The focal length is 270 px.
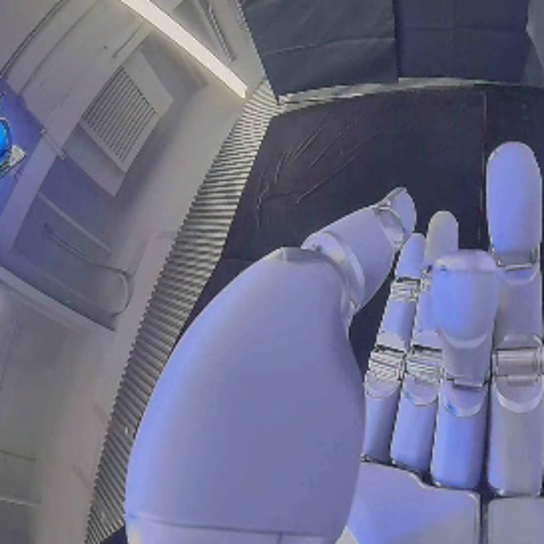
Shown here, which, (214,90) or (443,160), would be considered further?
(214,90)

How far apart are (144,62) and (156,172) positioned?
741 mm

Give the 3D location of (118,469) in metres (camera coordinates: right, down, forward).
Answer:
(-0.857, 0.784, 1.192)

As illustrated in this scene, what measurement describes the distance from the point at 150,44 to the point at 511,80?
7.796ft

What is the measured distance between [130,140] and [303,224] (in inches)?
57.45

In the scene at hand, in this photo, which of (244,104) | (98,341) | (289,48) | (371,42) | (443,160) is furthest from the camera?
(244,104)

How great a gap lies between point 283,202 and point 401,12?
81.2 cm

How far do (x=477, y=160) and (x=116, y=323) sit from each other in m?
1.983

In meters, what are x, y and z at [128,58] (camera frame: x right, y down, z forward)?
(-1.108, -1.240, 1.698)

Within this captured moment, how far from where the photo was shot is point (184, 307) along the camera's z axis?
4.210 ft

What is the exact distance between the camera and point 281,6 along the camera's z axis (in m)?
1.036

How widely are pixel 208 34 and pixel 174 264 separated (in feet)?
6.686

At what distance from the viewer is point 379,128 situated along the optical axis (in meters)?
1.022

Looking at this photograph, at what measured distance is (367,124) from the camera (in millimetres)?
1067

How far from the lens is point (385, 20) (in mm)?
885

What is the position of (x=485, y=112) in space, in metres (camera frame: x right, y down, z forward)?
(0.795, -0.538, 0.779)

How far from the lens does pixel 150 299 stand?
1.526 m

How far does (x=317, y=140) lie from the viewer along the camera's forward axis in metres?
1.190

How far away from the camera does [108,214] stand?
1.710 m

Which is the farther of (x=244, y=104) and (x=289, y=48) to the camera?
(x=244, y=104)

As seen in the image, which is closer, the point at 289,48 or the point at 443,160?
the point at 443,160

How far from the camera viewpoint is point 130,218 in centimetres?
172.6

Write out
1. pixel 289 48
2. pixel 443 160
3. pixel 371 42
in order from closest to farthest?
pixel 443 160
pixel 371 42
pixel 289 48
